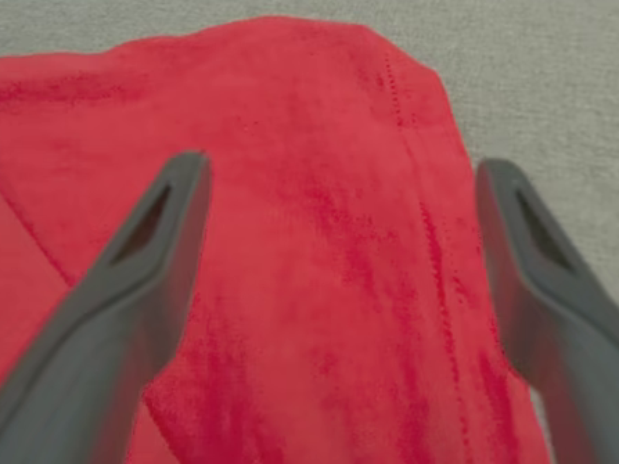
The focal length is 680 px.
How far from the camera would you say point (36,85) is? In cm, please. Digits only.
23.5
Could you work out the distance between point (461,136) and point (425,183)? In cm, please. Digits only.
2.6
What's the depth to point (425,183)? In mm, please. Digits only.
183
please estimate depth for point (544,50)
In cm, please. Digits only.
24.4
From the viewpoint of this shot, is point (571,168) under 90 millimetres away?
no
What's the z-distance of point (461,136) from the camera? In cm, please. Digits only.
19.9
